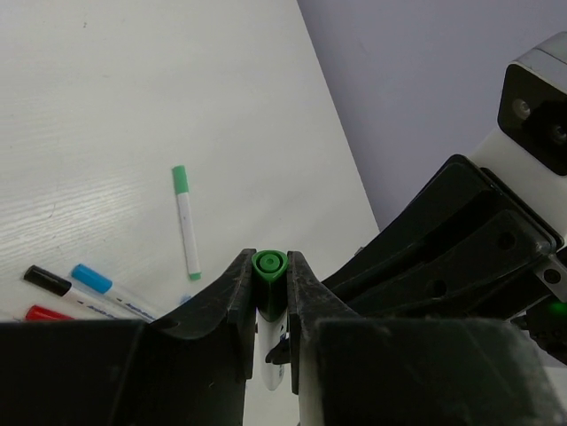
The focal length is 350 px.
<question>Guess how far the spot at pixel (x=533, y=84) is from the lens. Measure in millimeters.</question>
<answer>Roughly 131 mm.</answer>
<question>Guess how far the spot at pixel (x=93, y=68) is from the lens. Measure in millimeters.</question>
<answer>Roughly 325 mm.</answer>
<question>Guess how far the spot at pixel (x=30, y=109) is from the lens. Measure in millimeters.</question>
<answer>Roughly 278 mm.</answer>
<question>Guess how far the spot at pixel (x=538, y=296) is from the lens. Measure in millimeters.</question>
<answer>Roughly 150 mm.</answer>
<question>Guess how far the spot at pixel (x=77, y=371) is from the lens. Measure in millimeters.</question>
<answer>Roughly 31 mm.</answer>
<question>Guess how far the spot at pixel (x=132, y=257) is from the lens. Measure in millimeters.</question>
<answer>Roughly 317 mm.</answer>
